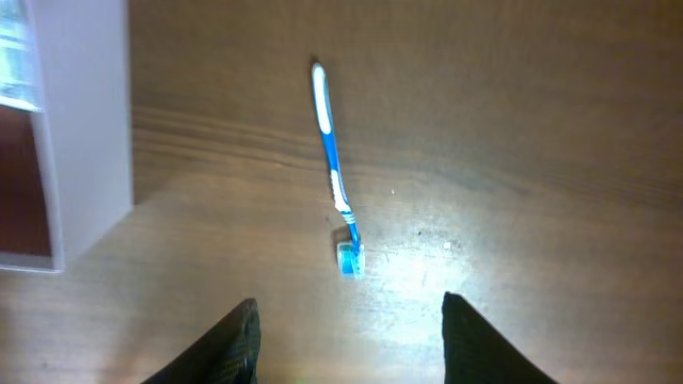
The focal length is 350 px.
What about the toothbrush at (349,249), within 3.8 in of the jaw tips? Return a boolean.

false

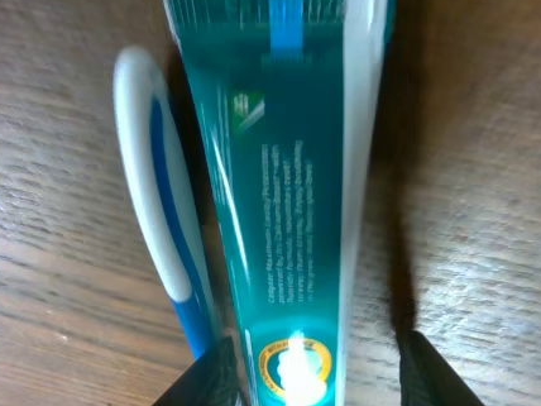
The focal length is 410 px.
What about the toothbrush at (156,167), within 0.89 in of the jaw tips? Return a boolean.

false

